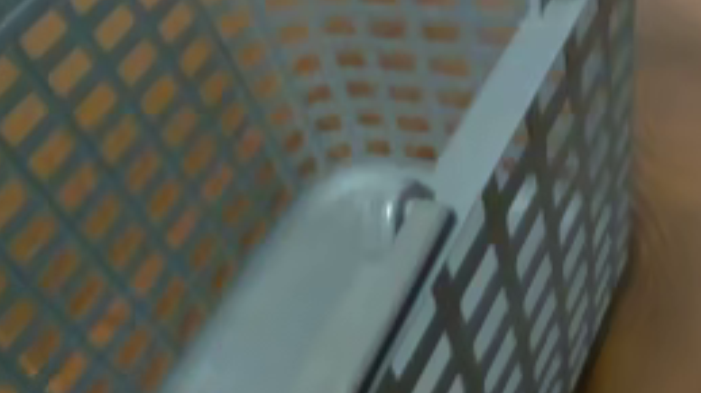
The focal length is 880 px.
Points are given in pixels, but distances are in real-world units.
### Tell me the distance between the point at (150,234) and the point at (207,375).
Approximately 9.3 cm.

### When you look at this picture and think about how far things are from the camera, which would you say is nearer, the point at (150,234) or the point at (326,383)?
The point at (326,383) is closest.

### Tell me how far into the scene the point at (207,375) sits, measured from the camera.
Roughly 52.7 cm from the viewpoint.

